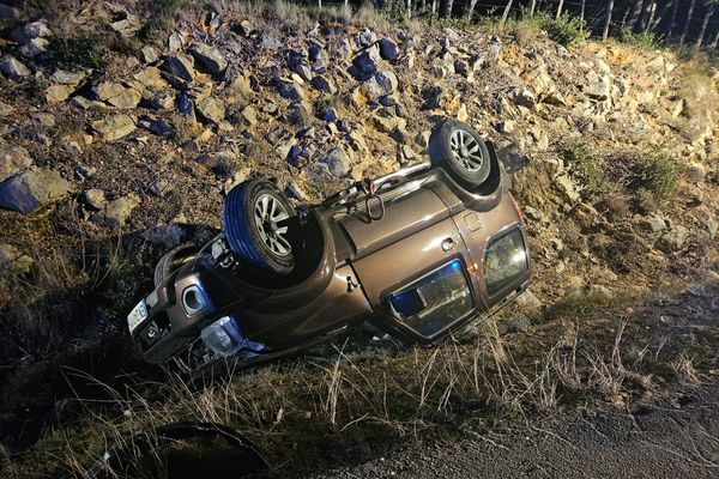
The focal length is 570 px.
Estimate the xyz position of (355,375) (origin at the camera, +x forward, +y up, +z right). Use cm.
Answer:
(503, -120, -4)

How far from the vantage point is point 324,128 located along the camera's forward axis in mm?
8195

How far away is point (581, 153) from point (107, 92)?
7.08m

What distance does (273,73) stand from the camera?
338 inches

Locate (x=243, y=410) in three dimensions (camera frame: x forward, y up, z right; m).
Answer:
(4.46, -1.33, -0.90)

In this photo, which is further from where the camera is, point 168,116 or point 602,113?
point 602,113

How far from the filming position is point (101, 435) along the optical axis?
4418mm

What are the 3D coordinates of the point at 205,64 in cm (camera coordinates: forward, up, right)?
(835, 257, -226)

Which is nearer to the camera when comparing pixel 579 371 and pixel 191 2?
pixel 579 371

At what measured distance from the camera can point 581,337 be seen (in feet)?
18.5

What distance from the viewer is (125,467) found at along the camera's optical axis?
3852 millimetres

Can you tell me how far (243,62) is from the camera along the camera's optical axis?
8586 millimetres

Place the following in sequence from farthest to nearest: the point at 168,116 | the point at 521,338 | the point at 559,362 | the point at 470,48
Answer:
the point at 470,48 → the point at 168,116 → the point at 521,338 → the point at 559,362

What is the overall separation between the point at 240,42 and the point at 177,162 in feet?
8.44

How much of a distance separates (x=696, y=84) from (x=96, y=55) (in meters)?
11.4

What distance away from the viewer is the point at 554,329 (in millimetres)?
5930

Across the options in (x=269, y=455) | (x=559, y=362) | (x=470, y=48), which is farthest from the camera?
(x=470, y=48)

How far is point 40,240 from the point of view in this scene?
20.7 feet

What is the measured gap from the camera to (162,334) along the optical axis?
487 centimetres

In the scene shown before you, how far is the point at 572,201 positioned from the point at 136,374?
6601 millimetres

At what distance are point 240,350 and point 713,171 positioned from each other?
950 centimetres

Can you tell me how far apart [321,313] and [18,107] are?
16.8ft

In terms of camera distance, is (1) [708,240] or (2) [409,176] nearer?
(2) [409,176]
